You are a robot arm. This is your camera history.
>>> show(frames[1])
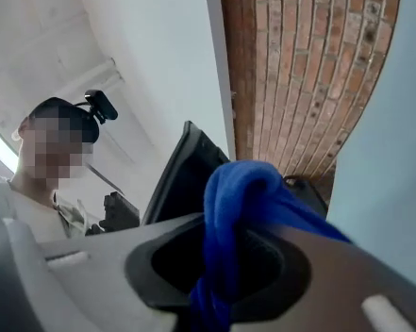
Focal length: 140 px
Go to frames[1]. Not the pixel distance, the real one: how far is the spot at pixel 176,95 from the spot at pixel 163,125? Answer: Approximately 67.0cm.
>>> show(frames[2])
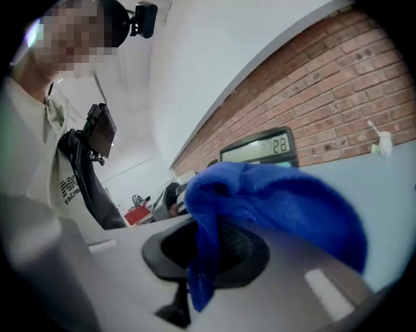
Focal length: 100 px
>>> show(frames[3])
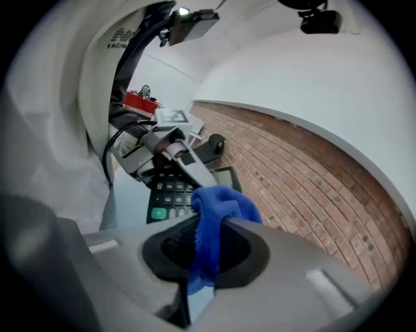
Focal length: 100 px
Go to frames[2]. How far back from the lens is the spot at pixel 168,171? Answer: Approximately 364.3cm.
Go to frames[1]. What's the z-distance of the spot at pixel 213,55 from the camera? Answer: Approximately 51.7cm.
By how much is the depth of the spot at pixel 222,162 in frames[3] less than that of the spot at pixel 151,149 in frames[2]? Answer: 244.5cm.
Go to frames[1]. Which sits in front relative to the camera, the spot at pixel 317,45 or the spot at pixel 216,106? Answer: The spot at pixel 317,45.
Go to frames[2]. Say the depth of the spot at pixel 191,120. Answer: Approximately 101.8cm.
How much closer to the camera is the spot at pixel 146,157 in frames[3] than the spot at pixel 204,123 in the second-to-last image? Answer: 94.3cm.
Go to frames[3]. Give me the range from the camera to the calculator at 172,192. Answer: Approximately 13.5cm.
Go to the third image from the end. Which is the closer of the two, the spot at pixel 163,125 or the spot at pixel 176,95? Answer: The spot at pixel 176,95.
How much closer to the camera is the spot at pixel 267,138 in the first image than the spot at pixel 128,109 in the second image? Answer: 106.2cm.
